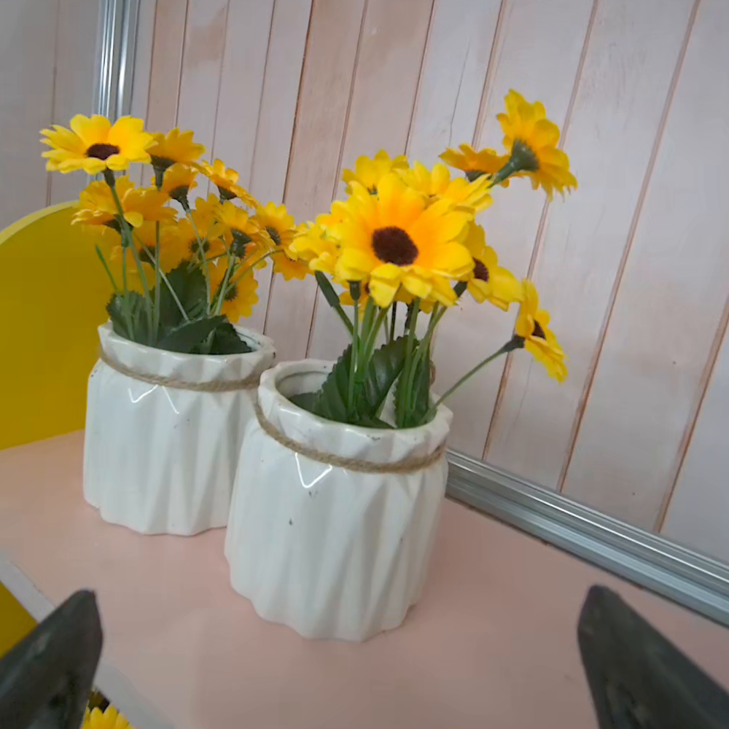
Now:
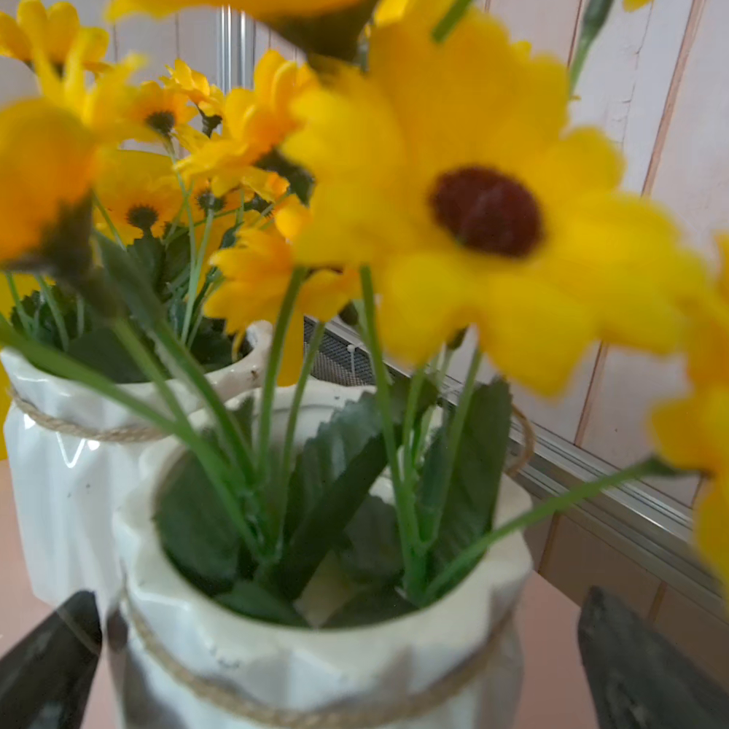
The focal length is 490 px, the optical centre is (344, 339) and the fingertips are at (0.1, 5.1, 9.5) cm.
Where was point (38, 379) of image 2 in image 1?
[151, 350]
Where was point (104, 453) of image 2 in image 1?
[198, 400]
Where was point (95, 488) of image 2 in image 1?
[192, 424]
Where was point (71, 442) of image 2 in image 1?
[175, 394]
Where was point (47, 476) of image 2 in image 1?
[152, 421]
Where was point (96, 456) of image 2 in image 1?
[192, 403]
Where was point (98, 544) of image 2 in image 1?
[188, 470]
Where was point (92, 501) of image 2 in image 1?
[190, 434]
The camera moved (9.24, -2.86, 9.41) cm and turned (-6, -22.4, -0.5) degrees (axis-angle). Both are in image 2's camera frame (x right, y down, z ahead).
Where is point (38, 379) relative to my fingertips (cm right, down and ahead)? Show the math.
Match in image 1: (151, 350)
Lens distortion: small
Without the rotation = (151, 350) rotated by (6, 22.4, 0.5) degrees = (352, 298)
Disparity in x = 352 − 38 = 314 px
Pixels from centre = 352 − 344 = 8 px
Depth = (focal length × move right − pixels from centre × move ahead) / disparity = (490 × 9.24 − 8 × 9.41) / 314 = (4527.6 − 75.28) / 314 = 4452.32 / 314 = 14.2 cm
Right of the camera = (x − centre x) × depth / focal length = (38 − 344) × 14.2 / 490 = -8.9 cm
Down from the camera = (y − centre y) × depth / focal length = (379 − 339) × 14.2 / 490 = 1.2 cm
From the fingertips = (right, down, depth) − fingertips = (-8.9, 1.2, 14.2) − (0.1, 5.1, 9.5) = (-9.0, -3.9, 4.7) cm
Is that point where the fingertips would close? no
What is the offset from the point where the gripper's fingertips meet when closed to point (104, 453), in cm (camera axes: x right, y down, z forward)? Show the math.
Match in image 1: (198, 400)
Lens distortion: small
Without the rotation = (198, 400) rotated by (6, 22.4, 0.5) degrees = (394, 346)
Disparity in x = 394 − 104 = 290 px
Pixels from centre = 394 − 344 = 50 px
Depth = (focal length × move right − pixels from centre × move ahead) / disparity = (490 × 9.24 − 50 × 9.41) / 290 = (4527.6 − 470.5) / 290 = 4057.1 / 290 = 14.0 cm
Right of the camera ≈ -6.8 cm
Down from the camera ≈ 3.0 cm
From the fingertips = (right, down, depth) − fingertips = (-6.8, 3.0, 14.0) − (0.1, 5.1, 9.5) = (-6.9, -2.1, 4.5) cm
Is that point where the fingertips would close? no
